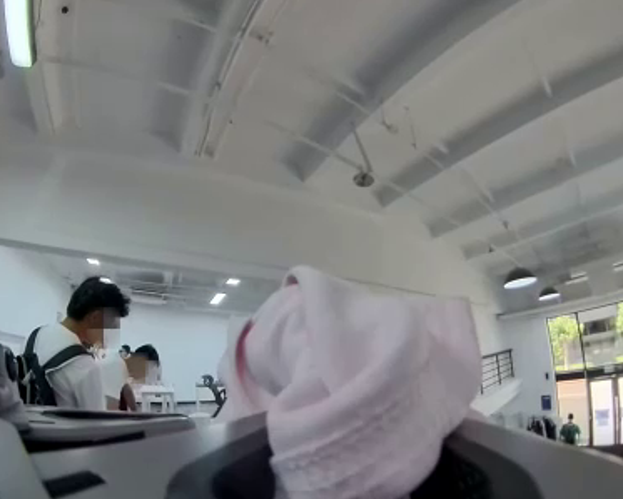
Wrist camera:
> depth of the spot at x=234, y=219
8.7 feet.
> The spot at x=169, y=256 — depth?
7.2 feet.
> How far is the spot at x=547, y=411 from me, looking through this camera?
13.0 feet.
